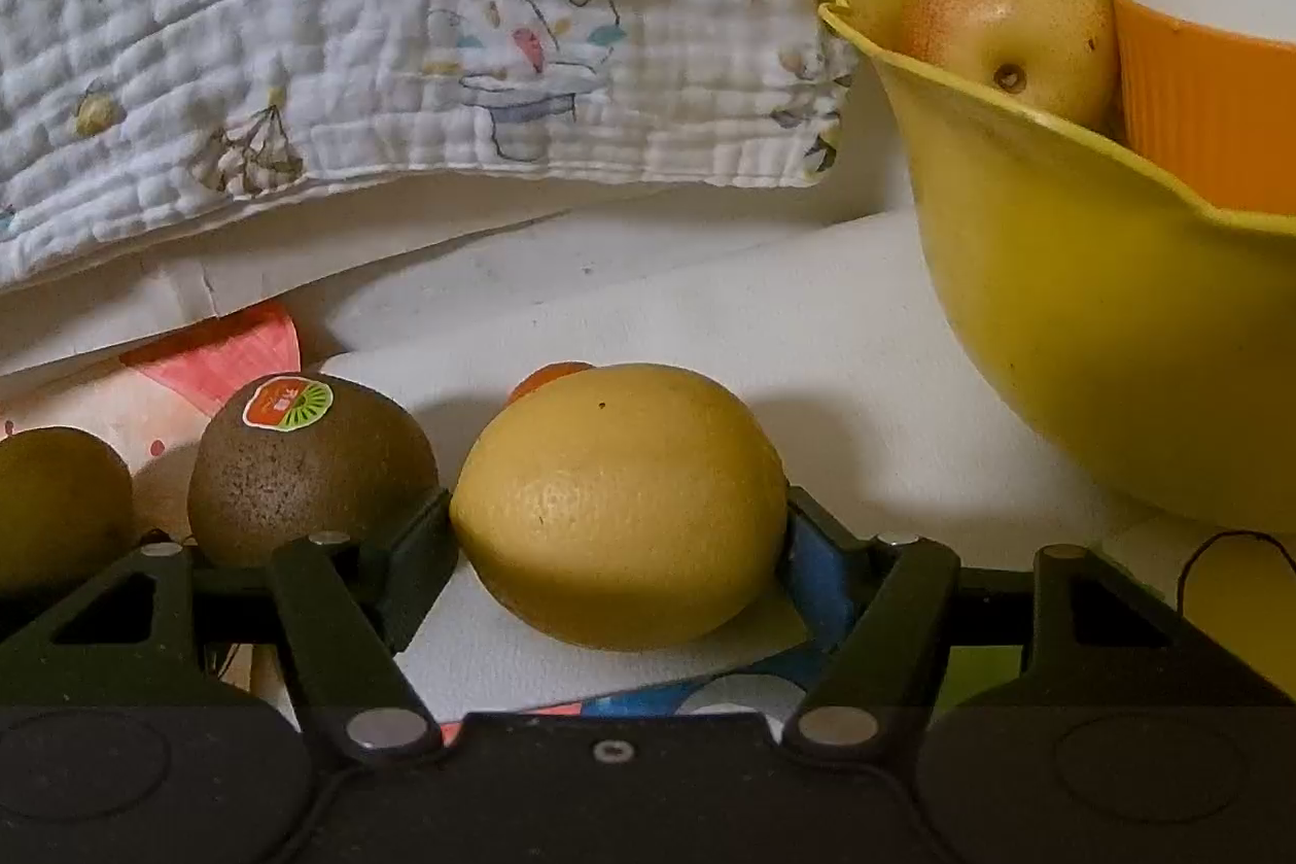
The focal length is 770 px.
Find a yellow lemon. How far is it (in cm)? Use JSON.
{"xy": [622, 503], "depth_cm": 11.4}
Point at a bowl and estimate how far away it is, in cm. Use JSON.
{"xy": [1121, 333], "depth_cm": 10.5}
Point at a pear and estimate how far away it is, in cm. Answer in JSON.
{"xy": [1008, 24], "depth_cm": 13.6}
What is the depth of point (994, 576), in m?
0.088
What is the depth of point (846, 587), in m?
0.096
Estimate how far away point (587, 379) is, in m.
0.133
